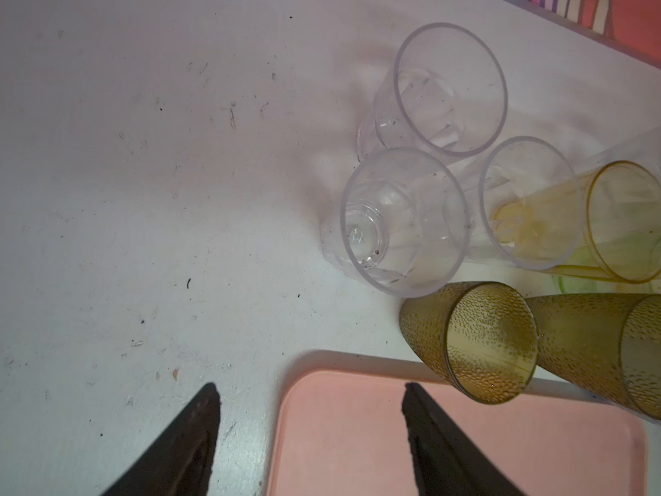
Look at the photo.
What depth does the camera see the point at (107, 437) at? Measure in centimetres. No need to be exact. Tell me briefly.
Around 19 cm.
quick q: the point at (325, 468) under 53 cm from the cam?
yep
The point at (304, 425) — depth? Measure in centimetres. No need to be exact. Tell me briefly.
Approximately 23 cm.
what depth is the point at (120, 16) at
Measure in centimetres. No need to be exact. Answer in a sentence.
It's 21 cm away.
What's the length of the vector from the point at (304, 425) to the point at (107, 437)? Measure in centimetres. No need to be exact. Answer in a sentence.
I'd say 14 cm.
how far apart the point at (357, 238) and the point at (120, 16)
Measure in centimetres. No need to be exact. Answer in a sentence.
I'd say 26 cm.
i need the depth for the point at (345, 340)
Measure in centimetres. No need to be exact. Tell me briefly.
24 cm or so.
